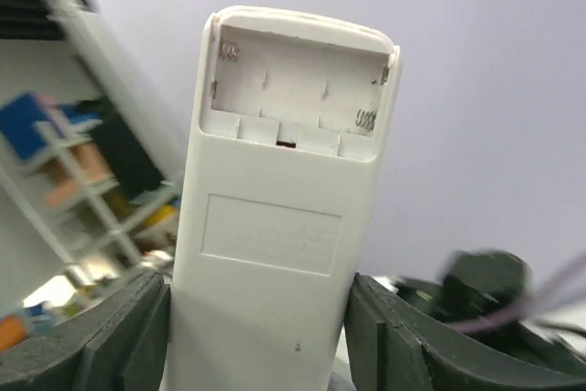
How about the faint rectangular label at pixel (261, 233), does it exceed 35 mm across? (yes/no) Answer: no
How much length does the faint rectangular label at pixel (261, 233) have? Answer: about 38 mm
